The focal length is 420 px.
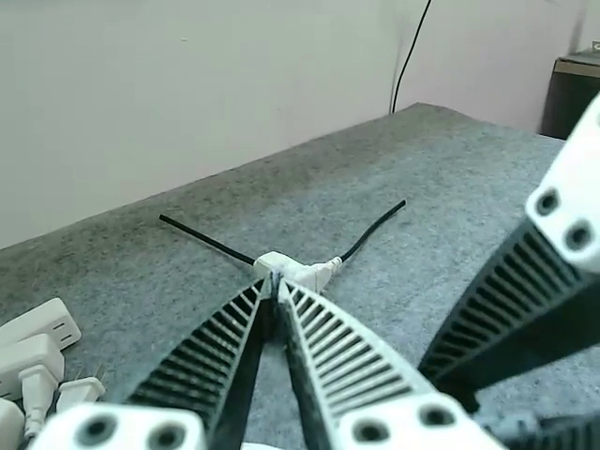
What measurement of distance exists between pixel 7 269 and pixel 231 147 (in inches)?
10.25

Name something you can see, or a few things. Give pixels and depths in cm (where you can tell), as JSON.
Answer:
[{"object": "dark cabinet", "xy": [569, 94], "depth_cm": 99.5}, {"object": "thin dark cord", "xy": [409, 56]}]

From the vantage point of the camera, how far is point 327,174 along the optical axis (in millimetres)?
507

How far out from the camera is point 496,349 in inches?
4.00

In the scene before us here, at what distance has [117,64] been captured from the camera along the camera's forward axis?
1.320ft

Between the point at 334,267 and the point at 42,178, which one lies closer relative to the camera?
the point at 334,267

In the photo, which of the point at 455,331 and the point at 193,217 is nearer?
the point at 455,331

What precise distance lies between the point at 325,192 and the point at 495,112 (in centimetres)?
58.7

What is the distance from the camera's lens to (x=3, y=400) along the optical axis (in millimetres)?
215

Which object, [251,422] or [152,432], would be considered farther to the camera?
[251,422]

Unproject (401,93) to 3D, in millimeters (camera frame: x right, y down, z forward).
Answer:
(161, -207, 672)

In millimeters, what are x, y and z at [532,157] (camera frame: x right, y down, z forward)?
(289, -83, 527)

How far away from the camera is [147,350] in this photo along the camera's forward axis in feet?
0.91

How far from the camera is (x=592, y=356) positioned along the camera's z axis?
25.8 cm

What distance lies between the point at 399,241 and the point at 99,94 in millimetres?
312

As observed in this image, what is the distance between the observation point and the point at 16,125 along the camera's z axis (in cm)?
36.9

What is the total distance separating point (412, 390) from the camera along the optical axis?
8.2 centimetres

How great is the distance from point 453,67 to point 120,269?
63.7 cm
